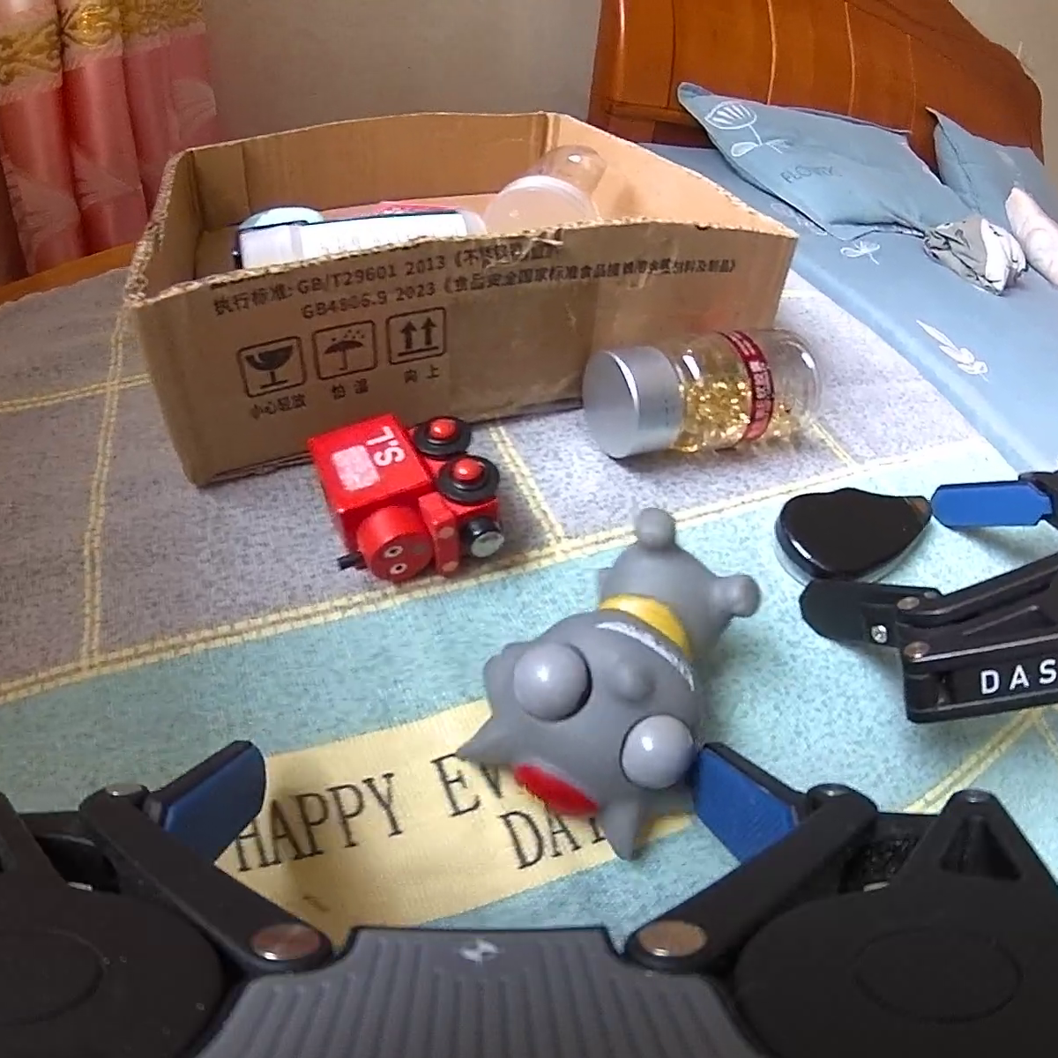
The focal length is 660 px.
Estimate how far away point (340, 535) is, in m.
0.198
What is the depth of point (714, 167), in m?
0.926
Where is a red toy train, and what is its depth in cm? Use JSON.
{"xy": [414, 503], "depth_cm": 19.0}
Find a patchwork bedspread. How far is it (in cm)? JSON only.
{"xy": [56, 622], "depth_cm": 18.3}
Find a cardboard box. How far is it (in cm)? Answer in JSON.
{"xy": [263, 360], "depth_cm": 19.1}
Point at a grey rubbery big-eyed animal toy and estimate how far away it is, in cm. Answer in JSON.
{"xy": [596, 706], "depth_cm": 13.3}
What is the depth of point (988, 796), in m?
0.078
